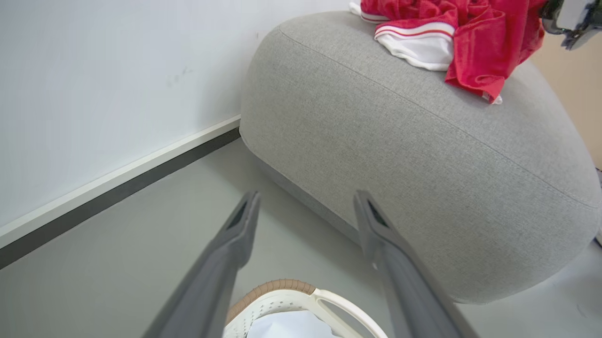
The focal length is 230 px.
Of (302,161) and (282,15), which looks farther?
(282,15)

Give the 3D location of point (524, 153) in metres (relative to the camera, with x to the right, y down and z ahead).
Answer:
(0.257, -0.030, 0.256)

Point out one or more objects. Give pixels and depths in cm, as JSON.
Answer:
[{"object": "dark strip", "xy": [117, 194], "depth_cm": 42.1}, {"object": "white wall", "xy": [94, 70], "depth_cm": 29.1}]

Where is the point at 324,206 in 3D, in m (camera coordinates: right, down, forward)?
(0.041, 0.051, 0.422)

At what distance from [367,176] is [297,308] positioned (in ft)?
0.660

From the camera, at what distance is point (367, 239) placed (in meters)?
0.086

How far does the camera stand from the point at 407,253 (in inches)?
2.78

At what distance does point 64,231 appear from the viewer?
1.202 feet

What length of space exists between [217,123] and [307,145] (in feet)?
0.961

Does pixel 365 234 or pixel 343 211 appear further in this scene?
pixel 343 211

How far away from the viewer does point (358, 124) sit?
30.8 cm

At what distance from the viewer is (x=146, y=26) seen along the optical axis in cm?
31.1

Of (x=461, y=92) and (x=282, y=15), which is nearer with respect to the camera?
(x=461, y=92)

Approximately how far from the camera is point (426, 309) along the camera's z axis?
0.183 ft

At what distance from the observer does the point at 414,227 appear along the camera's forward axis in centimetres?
32.5

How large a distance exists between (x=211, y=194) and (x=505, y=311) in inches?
27.19

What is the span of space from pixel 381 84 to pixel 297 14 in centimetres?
39.2

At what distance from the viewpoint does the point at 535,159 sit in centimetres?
25.3
